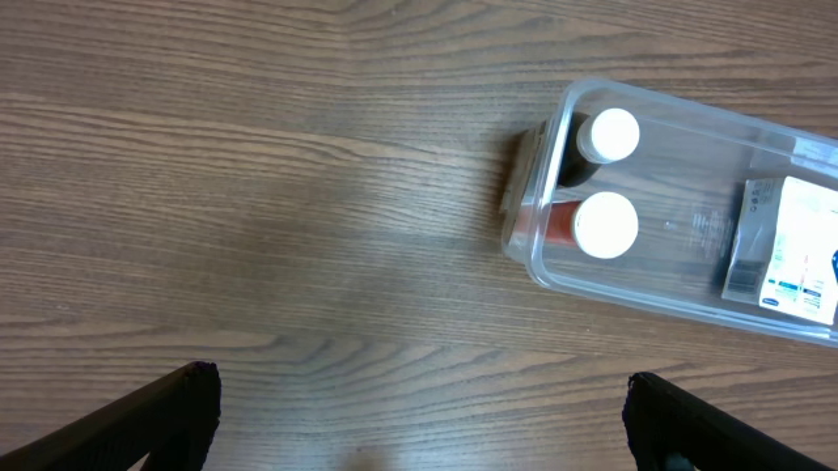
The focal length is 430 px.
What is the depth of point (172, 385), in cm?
7.9
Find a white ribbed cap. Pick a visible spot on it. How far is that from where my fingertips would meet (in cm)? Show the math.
Where the fingertips would meet: pixel (416, 387), depth ~ 9.5 cm
White ribbed cap: pixel (609, 132), depth ~ 23.9 cm
Forward = object depth - fingertip depth = 23.9 - 9.5 = 14.4 cm
Right of the fingertips ~ 10.7 cm
Down from the fingertips ~ -9.2 cm
Total distance = sqrt(forward**2 + right**2 + down**2) = sqrt(14.4**2 + 10.7**2 + (-9.2)**2) = 20.2 cm
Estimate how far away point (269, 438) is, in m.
0.34
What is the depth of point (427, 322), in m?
0.35
